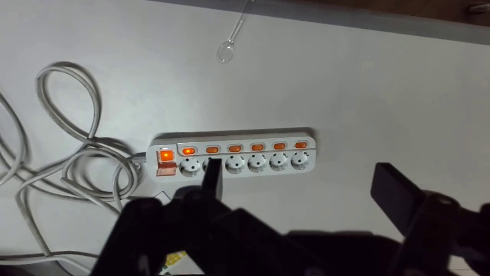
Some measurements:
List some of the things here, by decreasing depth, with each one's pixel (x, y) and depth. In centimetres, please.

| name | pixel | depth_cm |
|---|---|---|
| white power strip | [182, 159] | 50.9 |
| clear plastic spoon | [225, 52] | 49.4 |

